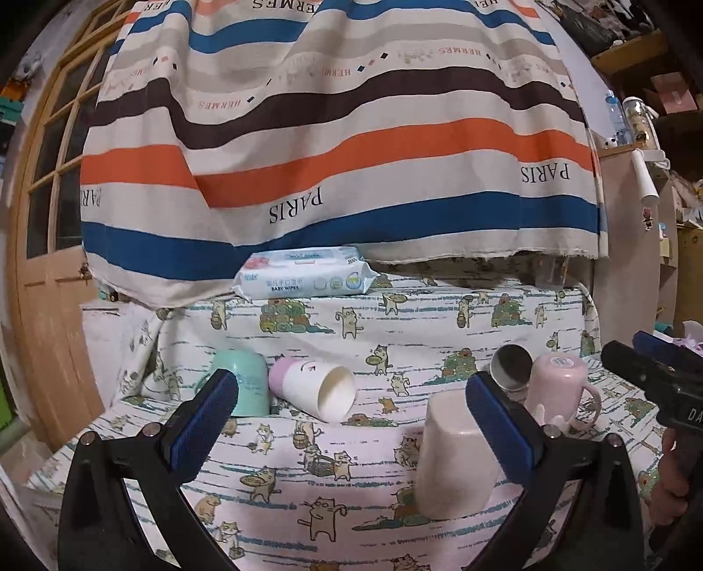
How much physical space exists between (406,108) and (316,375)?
0.456 meters

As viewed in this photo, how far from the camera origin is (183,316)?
0.368 metres

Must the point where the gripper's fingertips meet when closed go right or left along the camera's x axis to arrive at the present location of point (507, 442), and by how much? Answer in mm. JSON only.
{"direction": "right", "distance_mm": 53}

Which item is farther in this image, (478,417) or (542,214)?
(542,214)

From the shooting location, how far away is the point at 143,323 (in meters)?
0.339

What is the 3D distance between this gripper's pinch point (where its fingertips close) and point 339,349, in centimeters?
28.8

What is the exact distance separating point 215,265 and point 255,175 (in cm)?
16.4

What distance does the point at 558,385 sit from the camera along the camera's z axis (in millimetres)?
231

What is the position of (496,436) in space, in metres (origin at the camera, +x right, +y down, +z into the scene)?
(0.053, 0.052, 0.077)

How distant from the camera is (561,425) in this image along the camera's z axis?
8.88 inches

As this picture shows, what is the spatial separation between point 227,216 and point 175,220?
0.100 metres

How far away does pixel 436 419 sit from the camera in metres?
0.165

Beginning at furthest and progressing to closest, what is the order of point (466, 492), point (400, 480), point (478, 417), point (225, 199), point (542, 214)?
1. point (542, 214)
2. point (225, 199)
3. point (400, 480)
4. point (466, 492)
5. point (478, 417)

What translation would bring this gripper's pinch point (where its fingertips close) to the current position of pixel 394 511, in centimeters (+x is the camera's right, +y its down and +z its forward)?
(3.9, 15.5, 4.5)

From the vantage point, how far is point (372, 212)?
45.1 centimetres

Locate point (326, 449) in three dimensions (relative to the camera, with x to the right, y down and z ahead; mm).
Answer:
(-27, 174, 264)

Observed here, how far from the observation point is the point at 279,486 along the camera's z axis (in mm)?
206

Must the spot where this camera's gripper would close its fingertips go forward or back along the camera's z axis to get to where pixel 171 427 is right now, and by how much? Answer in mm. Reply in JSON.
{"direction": "back", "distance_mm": 66}

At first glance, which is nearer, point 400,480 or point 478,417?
point 478,417

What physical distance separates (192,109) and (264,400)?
532mm

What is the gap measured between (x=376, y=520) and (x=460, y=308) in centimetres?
35.0

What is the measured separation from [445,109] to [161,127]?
0.483 meters

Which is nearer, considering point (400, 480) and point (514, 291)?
point (400, 480)

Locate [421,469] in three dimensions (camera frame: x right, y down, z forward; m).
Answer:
(0.057, 0.140, 0.178)

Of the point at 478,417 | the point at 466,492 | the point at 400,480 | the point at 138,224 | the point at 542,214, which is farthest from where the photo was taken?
the point at 542,214

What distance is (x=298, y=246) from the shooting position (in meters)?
0.487

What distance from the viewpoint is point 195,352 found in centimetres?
38.0
